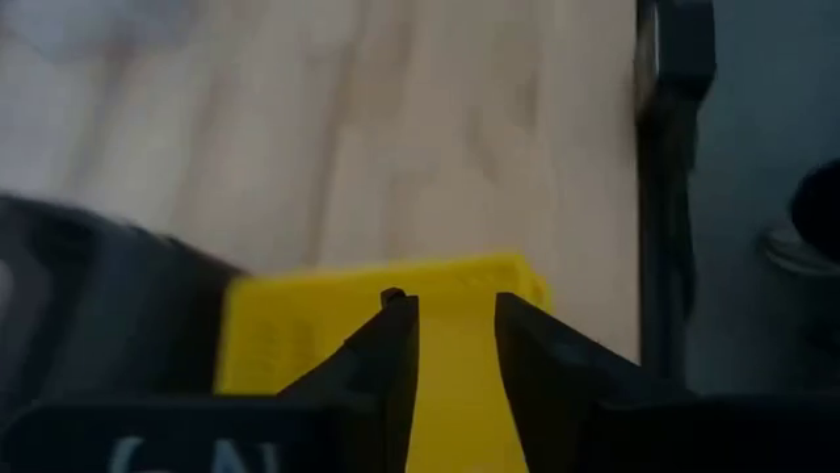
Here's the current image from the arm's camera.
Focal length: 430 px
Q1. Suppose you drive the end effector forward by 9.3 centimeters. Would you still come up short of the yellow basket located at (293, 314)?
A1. yes

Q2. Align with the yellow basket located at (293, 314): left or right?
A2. left

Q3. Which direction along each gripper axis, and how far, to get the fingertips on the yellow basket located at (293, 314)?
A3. left: 8.7 centimeters; down: 7.0 centimeters; forward: 12.2 centimeters

